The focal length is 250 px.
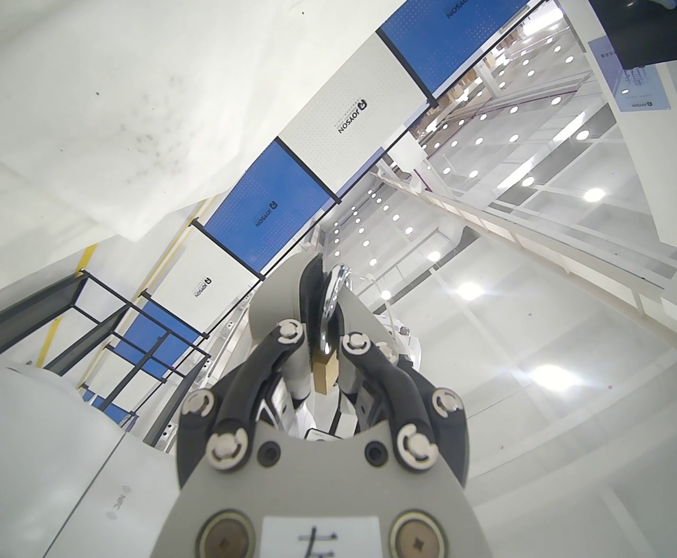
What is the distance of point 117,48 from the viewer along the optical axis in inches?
4.27

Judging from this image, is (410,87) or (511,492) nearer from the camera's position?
(410,87)

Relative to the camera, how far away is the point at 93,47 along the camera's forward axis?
9.8cm

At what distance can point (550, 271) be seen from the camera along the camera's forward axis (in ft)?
21.70

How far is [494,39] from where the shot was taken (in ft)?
7.26

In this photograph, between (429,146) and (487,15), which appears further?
(429,146)

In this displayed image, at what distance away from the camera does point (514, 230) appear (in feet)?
22.61

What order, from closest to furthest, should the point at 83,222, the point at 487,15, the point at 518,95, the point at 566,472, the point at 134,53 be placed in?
the point at 134,53, the point at 83,222, the point at 487,15, the point at 566,472, the point at 518,95

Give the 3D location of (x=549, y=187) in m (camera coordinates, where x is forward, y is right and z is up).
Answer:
(7.531, 6.875, 2.897)

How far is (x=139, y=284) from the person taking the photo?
3667mm

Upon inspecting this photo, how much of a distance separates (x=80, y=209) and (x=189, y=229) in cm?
379.8

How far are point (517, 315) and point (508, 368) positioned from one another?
1537 millimetres

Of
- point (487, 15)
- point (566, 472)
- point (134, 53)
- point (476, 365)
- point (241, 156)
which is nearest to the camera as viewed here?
point (134, 53)

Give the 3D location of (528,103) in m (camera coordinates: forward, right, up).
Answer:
(9.109, 7.666, 6.816)

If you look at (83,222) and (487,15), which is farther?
(487,15)

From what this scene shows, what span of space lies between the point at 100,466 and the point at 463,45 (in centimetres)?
353.6

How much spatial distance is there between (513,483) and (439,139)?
1256.8 cm

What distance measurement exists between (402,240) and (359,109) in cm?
857.8

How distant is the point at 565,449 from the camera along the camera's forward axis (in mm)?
5235

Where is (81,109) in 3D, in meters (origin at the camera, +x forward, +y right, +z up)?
(0.119, -0.128, 0.089)

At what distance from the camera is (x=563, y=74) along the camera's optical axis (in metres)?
8.39

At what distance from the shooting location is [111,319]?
1828mm

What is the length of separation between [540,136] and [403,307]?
756.4 cm
